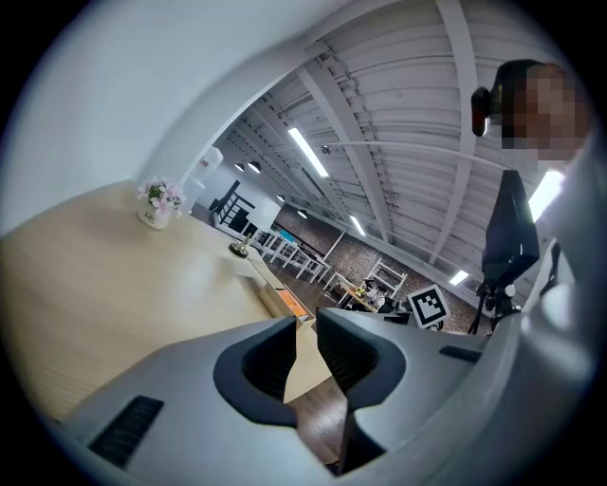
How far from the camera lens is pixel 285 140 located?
310.5 cm

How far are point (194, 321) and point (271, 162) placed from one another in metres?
5.33

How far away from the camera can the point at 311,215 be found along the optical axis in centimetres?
535.9

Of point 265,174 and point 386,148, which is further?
point 265,174

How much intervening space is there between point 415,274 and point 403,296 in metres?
0.82

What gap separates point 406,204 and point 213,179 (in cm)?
570.2

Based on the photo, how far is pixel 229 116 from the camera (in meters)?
0.85

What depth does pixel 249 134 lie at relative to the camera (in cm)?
393.3

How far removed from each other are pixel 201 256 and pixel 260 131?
491.7 centimetres

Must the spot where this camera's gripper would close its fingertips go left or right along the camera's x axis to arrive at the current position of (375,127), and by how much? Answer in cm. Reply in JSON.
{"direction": "right", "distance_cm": 102.7}

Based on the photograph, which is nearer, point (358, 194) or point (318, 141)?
point (318, 141)

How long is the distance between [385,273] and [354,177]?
3225 millimetres

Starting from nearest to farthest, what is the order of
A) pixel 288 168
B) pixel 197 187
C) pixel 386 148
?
pixel 197 187
pixel 386 148
pixel 288 168

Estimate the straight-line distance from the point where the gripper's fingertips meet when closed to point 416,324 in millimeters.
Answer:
207

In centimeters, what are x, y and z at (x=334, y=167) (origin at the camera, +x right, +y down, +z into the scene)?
(72.9, -182.7, 339.6)

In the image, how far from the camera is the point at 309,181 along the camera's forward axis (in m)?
4.64

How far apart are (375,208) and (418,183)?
1.20 m

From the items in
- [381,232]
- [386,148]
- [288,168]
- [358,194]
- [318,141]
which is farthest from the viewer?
[288,168]

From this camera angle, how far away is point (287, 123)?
9.196 ft

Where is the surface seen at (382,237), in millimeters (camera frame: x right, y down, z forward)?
(2657, -44, 4598)

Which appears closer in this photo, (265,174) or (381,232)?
(381,232)

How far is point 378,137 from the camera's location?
1.81m

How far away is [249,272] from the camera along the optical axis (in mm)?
716

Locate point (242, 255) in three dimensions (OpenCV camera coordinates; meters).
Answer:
(-0.381, 0.101, 0.815)

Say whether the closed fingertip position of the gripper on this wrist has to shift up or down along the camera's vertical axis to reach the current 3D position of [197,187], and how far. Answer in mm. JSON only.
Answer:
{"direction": "up", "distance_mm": 677}

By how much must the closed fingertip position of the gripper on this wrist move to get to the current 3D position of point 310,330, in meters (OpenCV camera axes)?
(0.014, 0.358, 0.467)

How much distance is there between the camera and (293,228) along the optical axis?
529.3cm
